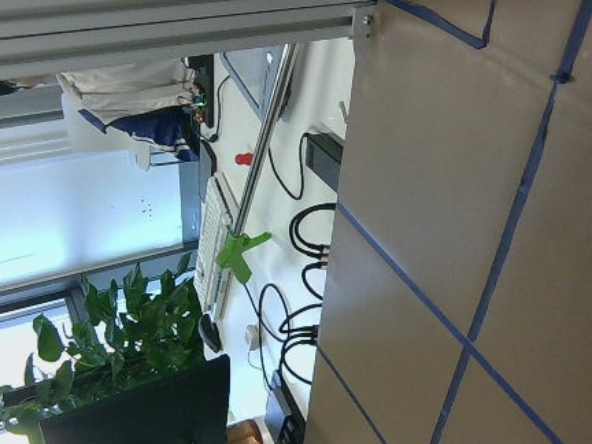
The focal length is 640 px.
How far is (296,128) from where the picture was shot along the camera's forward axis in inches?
37.41

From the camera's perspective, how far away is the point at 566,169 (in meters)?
0.434

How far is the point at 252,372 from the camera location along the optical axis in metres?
1.415

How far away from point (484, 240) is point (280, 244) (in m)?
0.607

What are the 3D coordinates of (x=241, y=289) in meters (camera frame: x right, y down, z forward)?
(-0.116, 0.146, 1.363)

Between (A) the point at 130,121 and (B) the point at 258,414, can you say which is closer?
(B) the point at 258,414

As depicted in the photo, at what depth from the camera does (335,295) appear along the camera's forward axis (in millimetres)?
794

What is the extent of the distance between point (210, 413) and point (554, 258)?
81.3cm

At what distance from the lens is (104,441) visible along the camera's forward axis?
1028 millimetres

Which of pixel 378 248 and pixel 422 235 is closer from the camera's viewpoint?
pixel 422 235

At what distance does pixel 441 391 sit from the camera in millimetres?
624

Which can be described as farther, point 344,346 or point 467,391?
point 344,346

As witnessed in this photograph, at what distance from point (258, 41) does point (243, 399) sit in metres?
1.159

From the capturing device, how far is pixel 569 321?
1.510ft

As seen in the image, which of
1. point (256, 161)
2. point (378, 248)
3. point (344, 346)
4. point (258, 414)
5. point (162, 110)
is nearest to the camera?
point (378, 248)

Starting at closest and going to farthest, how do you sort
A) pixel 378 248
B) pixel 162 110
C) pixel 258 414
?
pixel 378 248 < pixel 258 414 < pixel 162 110

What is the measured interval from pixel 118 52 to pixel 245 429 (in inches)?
45.88

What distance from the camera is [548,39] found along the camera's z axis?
426 millimetres

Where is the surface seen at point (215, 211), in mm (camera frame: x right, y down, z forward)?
(-163, -21, 1296)

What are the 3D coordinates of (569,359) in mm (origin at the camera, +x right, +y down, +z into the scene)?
(199, 101, 468)

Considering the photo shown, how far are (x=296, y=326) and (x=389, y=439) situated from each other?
1.029 ft

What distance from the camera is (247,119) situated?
109.6cm

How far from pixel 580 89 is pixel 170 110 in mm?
1415
